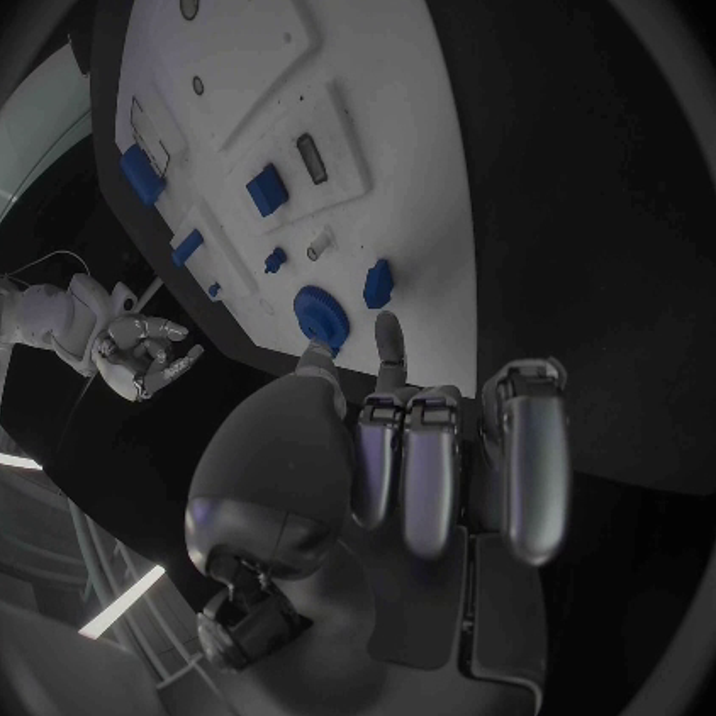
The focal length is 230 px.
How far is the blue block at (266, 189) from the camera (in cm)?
12.1
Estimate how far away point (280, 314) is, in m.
0.264
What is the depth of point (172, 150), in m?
0.130
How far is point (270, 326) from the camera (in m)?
0.302
